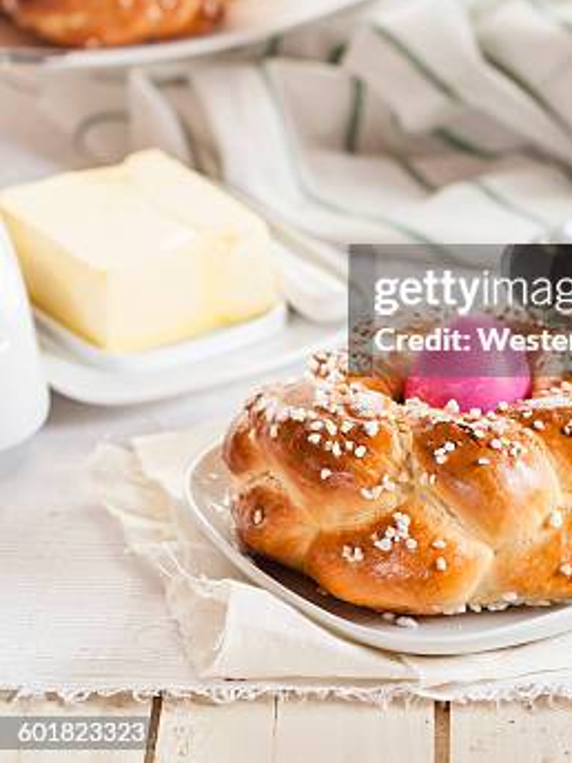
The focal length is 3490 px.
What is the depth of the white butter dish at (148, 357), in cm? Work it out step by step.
Edge pixels: (37, 328), (287, 319)
Actual size ~ 8.9 cm
Size in pixels = sqrt((287 - 37)**2 + (328 - 319)**2) = 250 px
Distance from the camera = focal length * actual size / size in pixels = 3490 * 8.9 / 250 = 124.2 cm
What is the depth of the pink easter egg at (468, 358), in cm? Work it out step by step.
Edge pixels: (405, 378), (532, 378)
Actual size ~ 4.0 cm
Size in pixels = 532 - 405 = 127 px
Distance from the camera = focal length * actual size / size in pixels = 3490 * 4.0 / 127 = 109.9 cm
